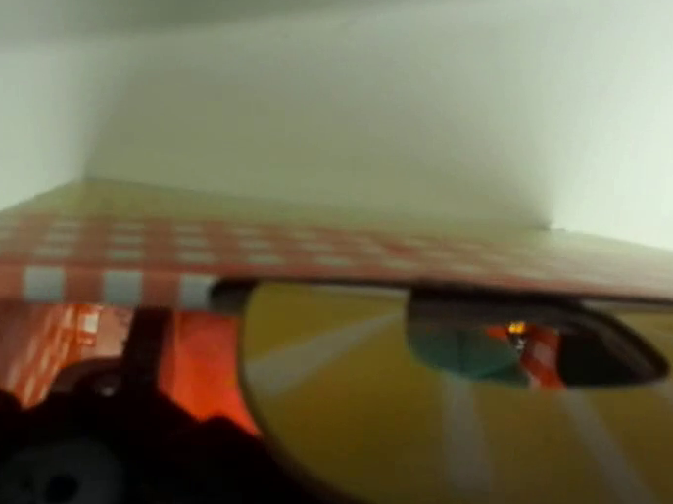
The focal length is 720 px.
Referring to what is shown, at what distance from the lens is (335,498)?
0.239 ft

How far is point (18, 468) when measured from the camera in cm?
9.7

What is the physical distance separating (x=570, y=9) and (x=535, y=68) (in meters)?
0.02

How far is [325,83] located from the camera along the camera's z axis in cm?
19.8

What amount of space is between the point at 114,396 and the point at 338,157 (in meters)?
0.12

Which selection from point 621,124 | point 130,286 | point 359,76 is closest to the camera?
point 130,286

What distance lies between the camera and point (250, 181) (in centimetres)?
20.5

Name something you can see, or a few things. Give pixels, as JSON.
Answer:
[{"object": "pineapple slice", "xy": [438, 444]}]

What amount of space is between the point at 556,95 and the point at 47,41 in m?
0.14

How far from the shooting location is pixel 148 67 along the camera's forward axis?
18.5 cm

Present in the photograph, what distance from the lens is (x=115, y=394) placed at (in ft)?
0.36

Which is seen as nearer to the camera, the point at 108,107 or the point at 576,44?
the point at 108,107

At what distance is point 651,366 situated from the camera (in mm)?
106

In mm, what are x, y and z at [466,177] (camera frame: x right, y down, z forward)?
(37, -22, 218)

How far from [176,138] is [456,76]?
0.08 meters

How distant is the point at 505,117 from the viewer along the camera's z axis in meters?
0.21

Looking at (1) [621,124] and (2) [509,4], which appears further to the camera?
(1) [621,124]

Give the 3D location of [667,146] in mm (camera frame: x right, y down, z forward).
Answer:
(95, -31, 226)
